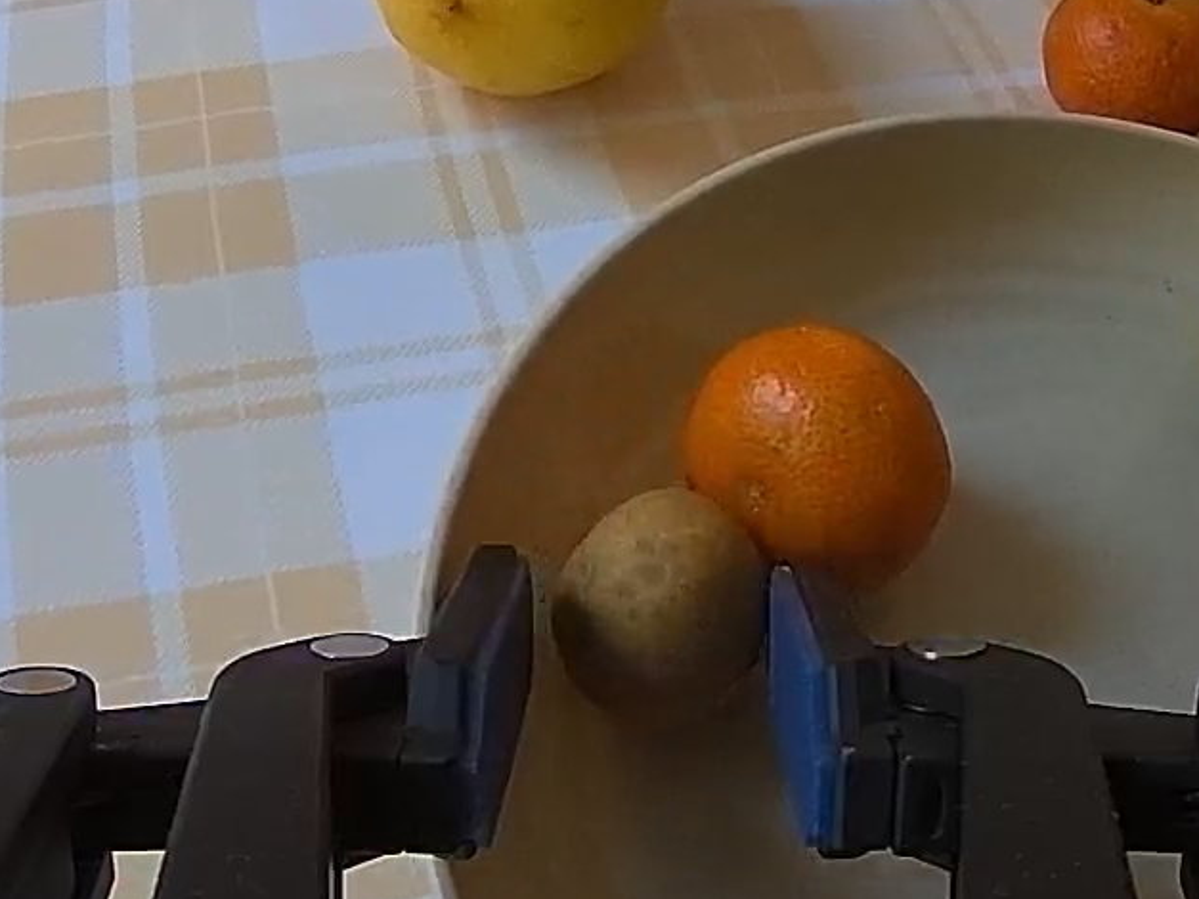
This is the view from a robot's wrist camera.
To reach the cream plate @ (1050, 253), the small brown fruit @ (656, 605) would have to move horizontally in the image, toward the right.
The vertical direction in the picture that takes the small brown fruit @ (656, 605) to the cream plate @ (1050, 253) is up.
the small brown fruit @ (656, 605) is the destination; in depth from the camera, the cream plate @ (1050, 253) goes closer
